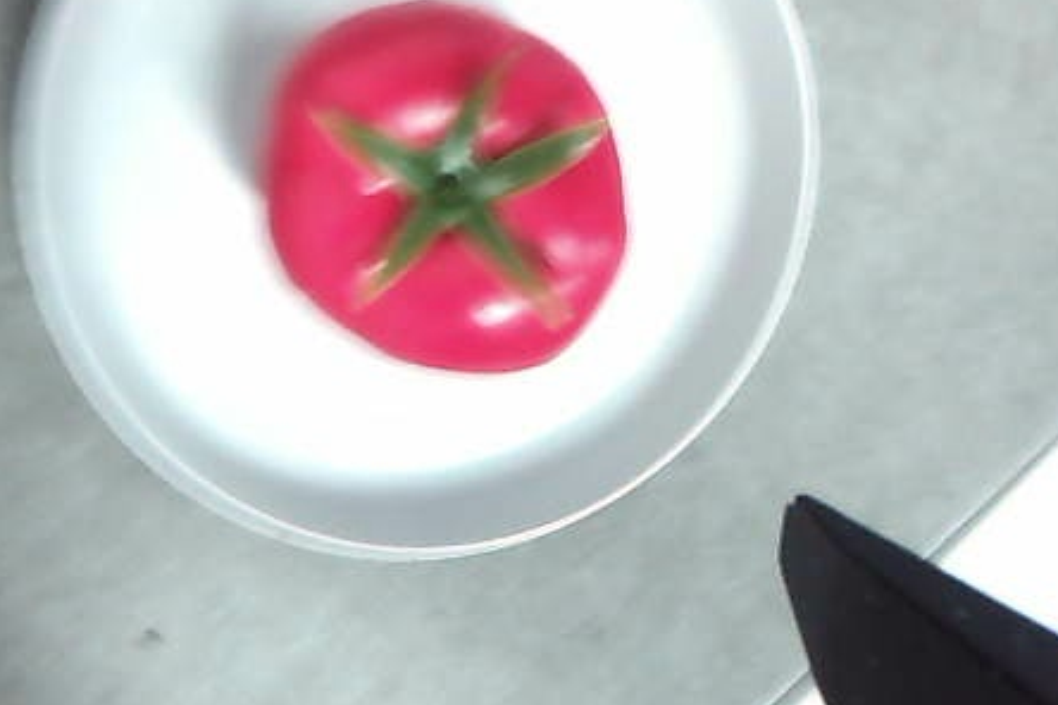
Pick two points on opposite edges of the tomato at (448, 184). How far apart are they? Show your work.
True size ≈ 7.1 cm
Opposite edges: (268, 164), (623, 205)
Apparent size = √((623 - 268)² + (205 - 164)²) = 357 px
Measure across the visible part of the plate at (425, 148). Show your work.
True size ≈ 18.8 cm
Opposite edges: (17, 148), (813, 148)
Apparent size = 813 - 17 = 796 px
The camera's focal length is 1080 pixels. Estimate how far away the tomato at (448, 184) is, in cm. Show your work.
Depth = focal length · true size / apparent size = 1080 · 7.1 / 357 = 21.5 cm
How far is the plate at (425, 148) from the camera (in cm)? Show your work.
Depth = focal length · true size / apparent size = 1080 · 18.8 / 796 = 25.5 cm
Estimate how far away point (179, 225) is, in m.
0.261
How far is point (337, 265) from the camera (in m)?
0.211
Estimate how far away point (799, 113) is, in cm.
26.2
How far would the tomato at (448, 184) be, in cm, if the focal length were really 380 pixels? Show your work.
Depth = focal length · true size / apparent size = 380 · 7.1 / 357 = 7.6 cm
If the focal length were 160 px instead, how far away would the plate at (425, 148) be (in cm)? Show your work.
Depth = focal length · true size / apparent size = 160 · 18.8 / 796 = 3.8 cm
